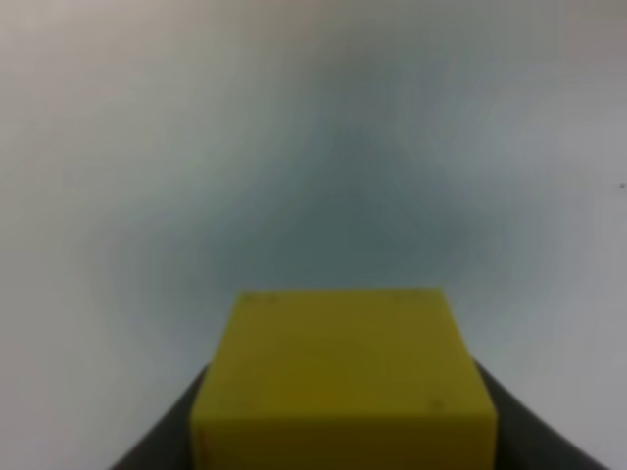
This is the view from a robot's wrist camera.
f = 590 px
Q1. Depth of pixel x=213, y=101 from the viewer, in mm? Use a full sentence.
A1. Measured from the camera, pixel x=213, y=101 is 199 millimeters away.

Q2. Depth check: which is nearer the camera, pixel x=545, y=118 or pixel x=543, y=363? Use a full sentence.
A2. In the comparison between pixel x=545, y=118 and pixel x=543, y=363, the closer to the camera is pixel x=545, y=118.

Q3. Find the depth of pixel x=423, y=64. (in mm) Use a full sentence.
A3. The image puts pixel x=423, y=64 at a depth of 210 millimeters.

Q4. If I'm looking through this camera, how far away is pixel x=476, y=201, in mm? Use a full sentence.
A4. In camera coordinates, pixel x=476, y=201 has a depth of 236 millimeters.

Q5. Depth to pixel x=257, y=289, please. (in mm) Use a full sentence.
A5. The distance between the lens and pixel x=257, y=289 is 233 millimeters.

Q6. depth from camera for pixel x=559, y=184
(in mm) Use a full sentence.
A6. The distance between the camera and pixel x=559, y=184 comes out to 241 millimeters.

